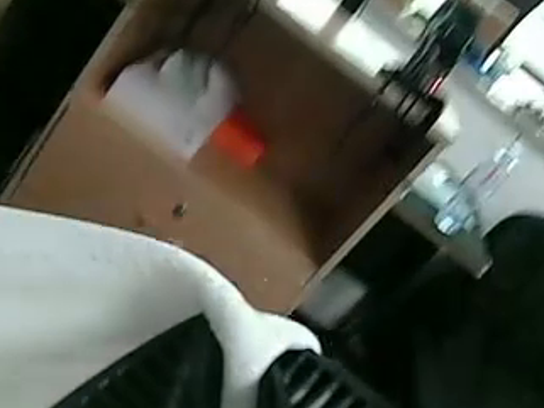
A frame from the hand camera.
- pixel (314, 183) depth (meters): 1.64
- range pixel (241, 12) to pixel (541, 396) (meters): 1.34
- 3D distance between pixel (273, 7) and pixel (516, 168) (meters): 1.25
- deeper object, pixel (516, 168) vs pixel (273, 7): pixel (516, 168)
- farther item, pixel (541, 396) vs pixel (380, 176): pixel (541, 396)
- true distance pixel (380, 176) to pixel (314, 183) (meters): 0.17
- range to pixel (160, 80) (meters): 1.45
